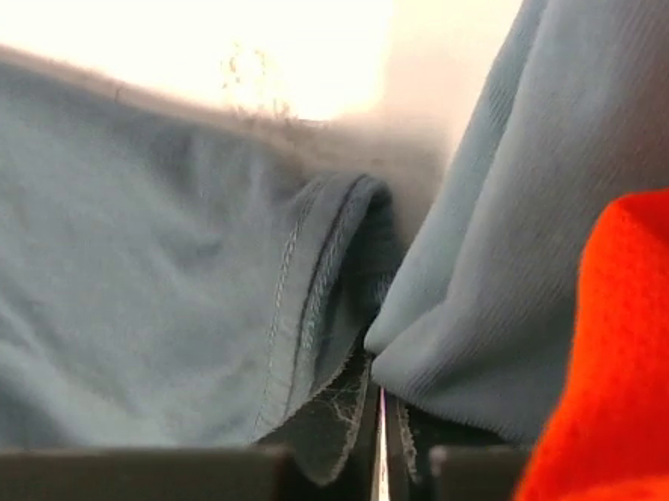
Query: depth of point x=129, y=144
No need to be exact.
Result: 0.15 metres
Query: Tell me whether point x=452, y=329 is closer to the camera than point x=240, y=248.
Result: yes
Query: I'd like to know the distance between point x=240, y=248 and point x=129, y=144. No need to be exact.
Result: 0.04 metres
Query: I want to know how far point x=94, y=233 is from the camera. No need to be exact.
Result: 0.17 metres
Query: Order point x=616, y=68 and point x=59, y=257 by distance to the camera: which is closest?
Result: point x=616, y=68
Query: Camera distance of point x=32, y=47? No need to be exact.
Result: 0.15 metres
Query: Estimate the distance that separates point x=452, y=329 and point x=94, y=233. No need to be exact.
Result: 0.11 metres
